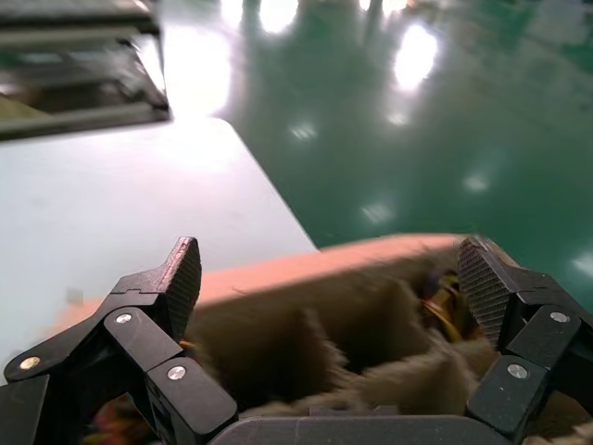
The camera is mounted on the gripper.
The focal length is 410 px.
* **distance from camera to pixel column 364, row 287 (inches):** 14
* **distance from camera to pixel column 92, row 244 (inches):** 27
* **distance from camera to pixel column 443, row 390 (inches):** 13
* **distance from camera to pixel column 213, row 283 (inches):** 14
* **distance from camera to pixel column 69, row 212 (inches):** 29
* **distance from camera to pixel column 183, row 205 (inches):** 31
